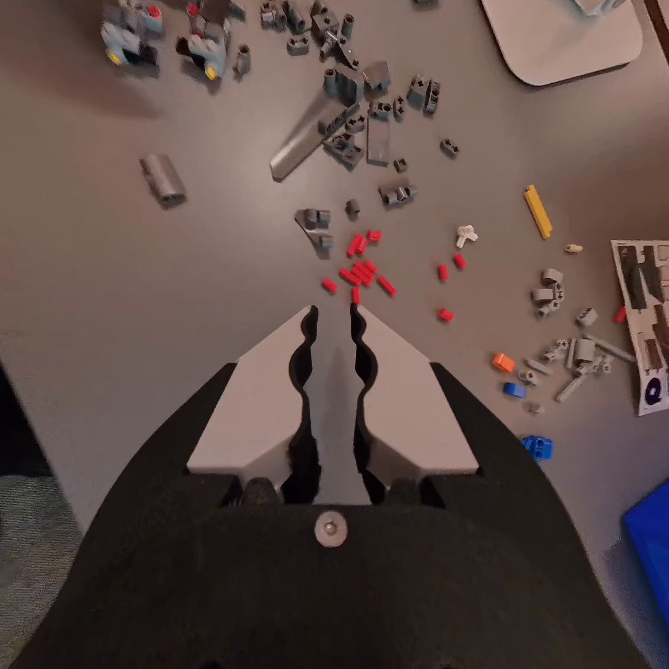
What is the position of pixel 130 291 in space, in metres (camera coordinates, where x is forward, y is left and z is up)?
(0.157, 0.114, 0.024)

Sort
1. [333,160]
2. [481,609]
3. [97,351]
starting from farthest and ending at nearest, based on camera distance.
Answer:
[333,160], [97,351], [481,609]

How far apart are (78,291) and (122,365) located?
4.6cm

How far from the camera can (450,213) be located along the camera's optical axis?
208 mm

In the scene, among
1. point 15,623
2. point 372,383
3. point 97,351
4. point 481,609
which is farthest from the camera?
point 15,623

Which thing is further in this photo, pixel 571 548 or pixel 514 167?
pixel 514 167

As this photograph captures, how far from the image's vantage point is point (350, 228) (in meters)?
0.19

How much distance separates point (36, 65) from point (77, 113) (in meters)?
0.03

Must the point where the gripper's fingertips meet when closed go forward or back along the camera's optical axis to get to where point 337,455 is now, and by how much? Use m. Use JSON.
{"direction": "forward", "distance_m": 0.025}

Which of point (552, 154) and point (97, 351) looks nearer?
point (97, 351)

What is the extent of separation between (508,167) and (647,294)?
0.556 feet

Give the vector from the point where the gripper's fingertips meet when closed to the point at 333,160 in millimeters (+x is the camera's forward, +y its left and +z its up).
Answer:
(38, 1, 103)

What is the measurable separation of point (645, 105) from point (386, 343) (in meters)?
0.39

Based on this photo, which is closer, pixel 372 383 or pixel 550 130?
pixel 372 383

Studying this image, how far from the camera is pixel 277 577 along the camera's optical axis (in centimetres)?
4.4

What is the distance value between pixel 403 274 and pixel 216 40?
0.18 meters

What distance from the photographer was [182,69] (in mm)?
171

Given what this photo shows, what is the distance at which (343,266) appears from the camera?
0.19 metres

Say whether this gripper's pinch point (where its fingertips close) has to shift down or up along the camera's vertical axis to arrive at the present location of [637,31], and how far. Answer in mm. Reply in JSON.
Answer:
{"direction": "up", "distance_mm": 266}

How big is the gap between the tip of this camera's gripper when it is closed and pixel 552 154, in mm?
241

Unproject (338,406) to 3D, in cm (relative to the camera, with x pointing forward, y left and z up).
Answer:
(18.0, -0.3, -4.6)

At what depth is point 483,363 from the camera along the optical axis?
0.677 ft

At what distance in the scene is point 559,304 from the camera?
0.23 m

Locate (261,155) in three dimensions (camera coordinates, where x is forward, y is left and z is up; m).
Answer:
(0.179, 0.046, 0.115)

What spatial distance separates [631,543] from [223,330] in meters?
0.35

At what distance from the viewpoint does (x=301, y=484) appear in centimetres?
17.1

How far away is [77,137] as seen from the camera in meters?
0.16
